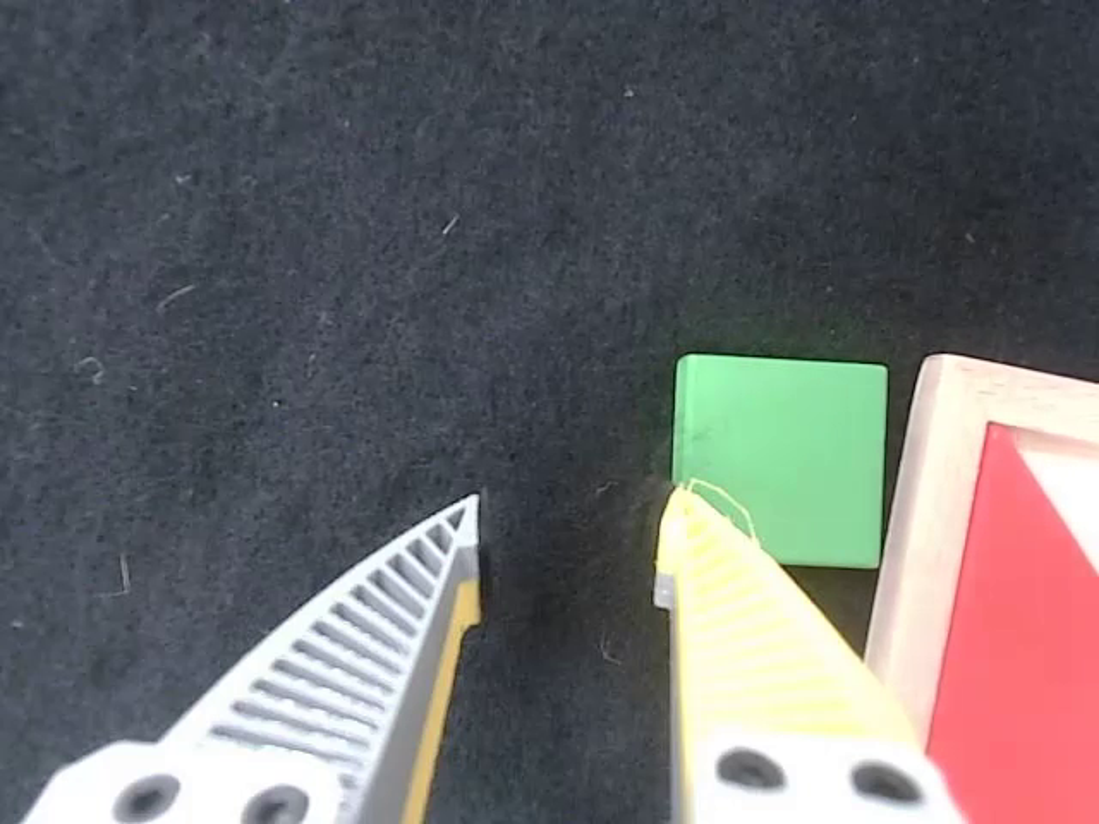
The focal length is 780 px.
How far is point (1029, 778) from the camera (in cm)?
13.2
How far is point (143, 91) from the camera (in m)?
0.138
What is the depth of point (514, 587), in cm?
13.7
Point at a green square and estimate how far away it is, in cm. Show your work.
Location: (782, 454)
Edges: (672, 456), (885, 465)
Size in the image = sqrt((885 - 672)**2 + (465 - 456)**2) = 213 px
Physical size ~ 3.5 cm
Depth = focal length * physical size / size in the image = 780 * 3.5 / 213 = 12.8 cm
